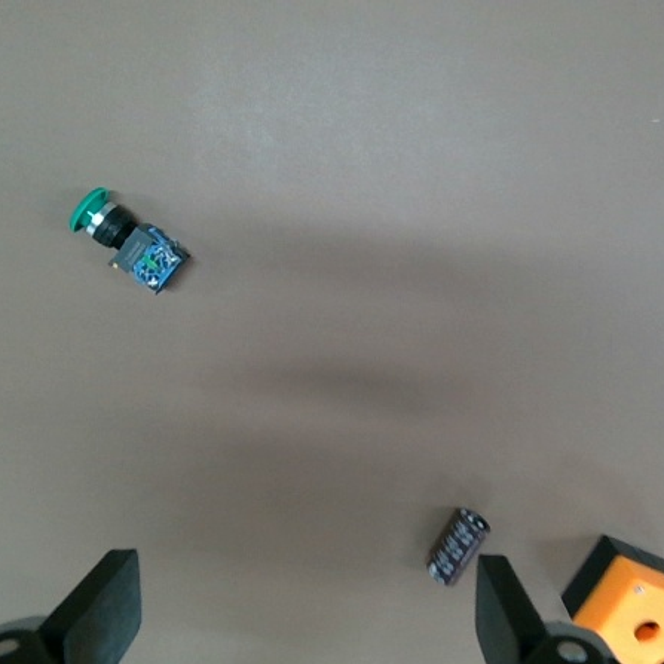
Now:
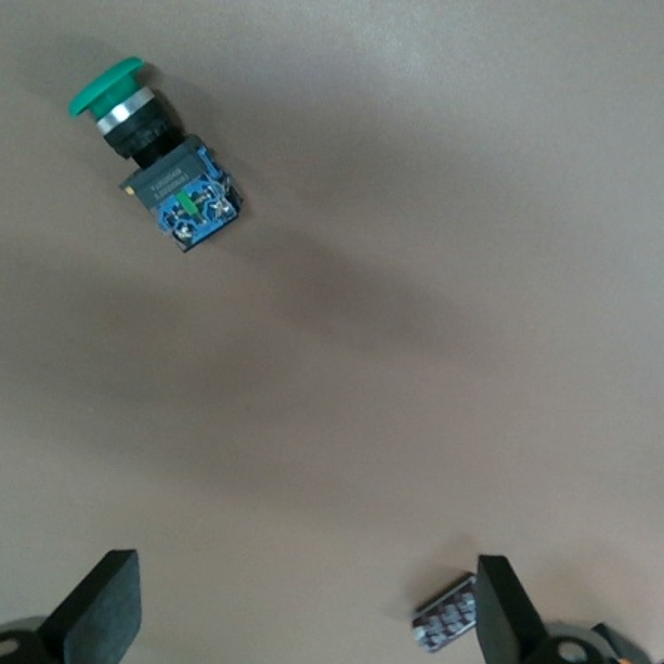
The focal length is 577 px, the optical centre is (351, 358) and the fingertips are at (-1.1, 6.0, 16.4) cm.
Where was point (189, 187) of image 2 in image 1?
[147, 251]
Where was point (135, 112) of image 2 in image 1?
[105, 216]
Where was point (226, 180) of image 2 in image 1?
[172, 243]
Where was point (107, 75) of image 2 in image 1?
[84, 200]
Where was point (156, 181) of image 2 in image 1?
[127, 254]
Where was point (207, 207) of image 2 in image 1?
[162, 261]
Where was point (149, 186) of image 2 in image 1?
[124, 258]
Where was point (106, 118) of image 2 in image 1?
[90, 225]
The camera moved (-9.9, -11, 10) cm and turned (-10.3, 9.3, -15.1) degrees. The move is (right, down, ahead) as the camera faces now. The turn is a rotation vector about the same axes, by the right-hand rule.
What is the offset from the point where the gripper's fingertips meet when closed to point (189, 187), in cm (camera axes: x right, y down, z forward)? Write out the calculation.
In image 1: (147, 251)
Lens distortion: small
With the camera's turn undone = (147, 251) rotated by (10.3, -9.3, 15.1) degrees = (74, 56)
Disparity in y = 56 − 187 = -131 px
Pixels from centre = 56 − 358 = -302 px
Depth = (focal length × move down − pixels from centre × move ahead) / disparity = (577 × (-11) − (-302) × 10) / (-131) = (-6347 − (-3020)) / (-131) = -3327 / (-131) = 25.4 cm
Right of the camera = (x − centre x) × depth / focal length = (189 − 351) × 25.4 / 577 = -7.1 cm
Down from the camera = (y − centre y) × depth / focal length = (187 − 358) × 25.4 / 577 = -7.5 cm
From the fingertips = (right, down, depth) − fingertips = (-7.1, -7.5, 25.4) − (-1.1, 6.0, 16.4) = (-6.0, -13.5, 9.0) cm
Between the fingers? no
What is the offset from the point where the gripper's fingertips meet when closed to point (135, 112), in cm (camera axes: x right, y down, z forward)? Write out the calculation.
In image 1: (105, 216)
Lens distortion: small
With the camera's turn undone = (105, 216) rotated by (10.3, -9.3, 15.1) degrees = (31, -3)
Disparity in y = -3 − 112 = -115 px
Pixels from centre = -3 − 358 = -361 px
Depth = (focal length × move down − pixels from centre × move ahead) / disparity = (577 × (-11) − (-361) × 10) / (-115) = (-6347 − (-3610)) / (-115) = -2737 / (-115) = 23.8 cm
Right of the camera ≈ -9.0 cm
Down from the camera ≈ -10.3 cm
From the fingertips = (right, down, depth) − fingertips = (-9.0, -10.3, 23.8) − (-1.1, 6.0, 16.4) = (-7.9, -16.3, 7.4) cm
Between the fingers? no
